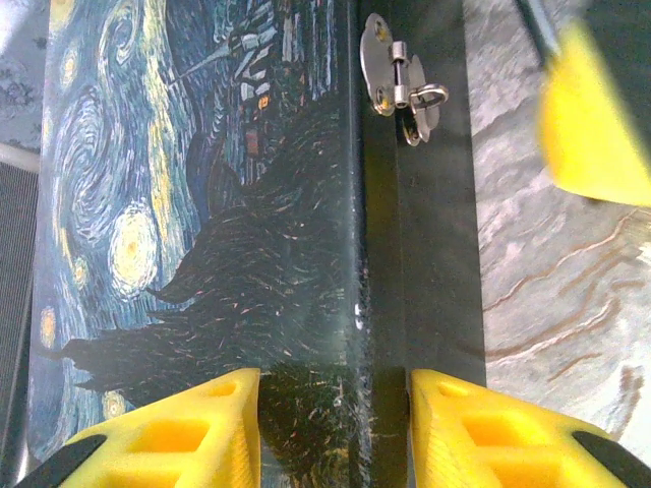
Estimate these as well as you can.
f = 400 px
Input: Estimate depth: the spot at pixel (383, 156). (in mm) Roughly is fine.
Output: 89 mm
Input: What's the depth to the spot at pixel (82, 200) in mm? Roughly is fine.
Output: 154 mm
Input: please estimate depth for the spot at pixel (386, 427)
(in mm) Roughly is fine.
Output: 79 mm
Input: The spot at pixel (72, 96) is further than the spot at pixel (349, 33) by how much in mm? Roughly is fine.
Output: 81 mm
Input: I'd like the distance from the camera to the spot at pixel (629, 257). (in mm) Roughly is fine.
Output: 119 mm
Input: i need the depth for the spot at pixel (214, 113)
(in mm) Roughly is fine.
Output: 111 mm
Input: If you measured straight from the spot at pixel (72, 96) to the spot at pixel (629, 257) with a ruler, what would you get in mm? Roughly is fine.
Output: 214 mm
